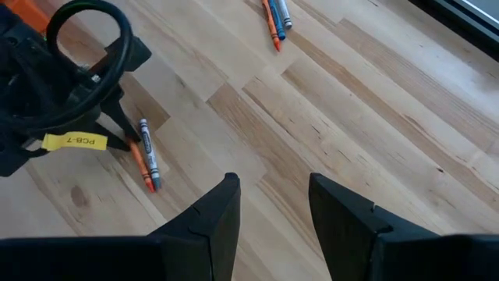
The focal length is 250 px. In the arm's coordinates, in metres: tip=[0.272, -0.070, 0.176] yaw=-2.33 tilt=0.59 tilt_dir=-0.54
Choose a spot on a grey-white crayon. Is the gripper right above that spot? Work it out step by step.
Grey-white crayon: pixel (144, 129)
Spot straight below the gripper: (286, 191)
Offset right in the picture: about -0.176 m
Offset up in the picture: about 0.077 m
Picture right, in the arm's axes = (cos(yaw), sin(yaw)) = (cos(-2.33), sin(-2.33)) = (-0.688, -0.725)
Picture up, in the arm's axes = (-sin(yaw), cos(yaw)) = (0.725, -0.688)
Move = offset right * picture right + offset up * picture up = -0.176 * (-0.688, -0.725) + 0.077 * (0.725, -0.688) = (0.177, 0.075) m
Target = tip + move = (0.272, -0.070) + (0.177, 0.075) = (0.449, 0.005) m
Distance to move = sqrt(0.177^2 + 0.075^2) = 0.192 m
Lined up (within 0.02 m)? 0.192 >= 0.02, so no
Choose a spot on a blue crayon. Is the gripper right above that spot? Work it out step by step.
Blue crayon: pixel (281, 34)
Spot straight below the gripper: (286, 191)
Offset right in the picture: about -0.002 m
Offset up in the picture: about 0.197 m
Picture right, in the arm's axes = (cos(yaw), sin(yaw)) = (cos(-2.33), sin(-2.33)) = (-0.688, -0.725)
Picture up, in the arm's axes = (-sin(yaw), cos(yaw)) = (0.725, -0.688)
Move = offset right * picture right + offset up * picture up = -0.002 * (-0.688, -0.725) + 0.197 * (0.725, -0.688) = (0.144, -0.134) m
Target = tip + move = (0.272, -0.070) + (0.144, -0.134) = (0.416, -0.204) m
Distance to move = sqrt(0.144^2 + (-0.134)^2) = 0.197 m
Lined up (within 0.02 m)? 0.197 >= 0.02, so no
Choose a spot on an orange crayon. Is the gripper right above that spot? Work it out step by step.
Orange crayon: pixel (267, 12)
Spot straight below the gripper: (286, 191)
Offset right in the picture: about -0.019 m
Offset up in the picture: about 0.231 m
Picture right, in the arm's axes = (cos(yaw), sin(yaw)) = (cos(-2.33), sin(-2.33)) = (-0.688, -0.725)
Picture up, in the arm's axes = (-sin(yaw), cos(yaw)) = (0.725, -0.688)
Move = offset right * picture right + offset up * picture up = -0.019 * (-0.688, -0.725) + 0.231 * (0.725, -0.688) = (0.181, -0.145) m
Target = tip + move = (0.272, -0.070) + (0.181, -0.145) = (0.453, -0.215) m
Distance to move = sqrt(0.181^2 + (-0.145)^2) = 0.232 m
Lined up (within 0.02 m)? 0.232 >= 0.02, so no
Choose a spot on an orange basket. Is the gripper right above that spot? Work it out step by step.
Orange basket: pixel (28, 12)
Spot straight below the gripper: (286, 191)
Offset right in the picture: about -0.340 m
Offset up in the picture: about 0.235 m
Picture right, in the arm's axes = (cos(yaw), sin(yaw)) = (cos(-2.33), sin(-2.33)) = (-0.688, -0.725)
Picture up, in the arm's axes = (-sin(yaw), cos(yaw)) = (0.725, -0.688)
Move = offset right * picture right + offset up * picture up = -0.340 * (-0.688, -0.725) + 0.235 * (0.725, -0.688) = (0.404, 0.085) m
Target = tip + move = (0.272, -0.070) + (0.404, 0.085) = (0.676, 0.015) m
Distance to move = sqrt(0.404^2 + 0.085^2) = 0.413 m
Lined up (within 0.02 m)? 0.413 >= 0.02, so no
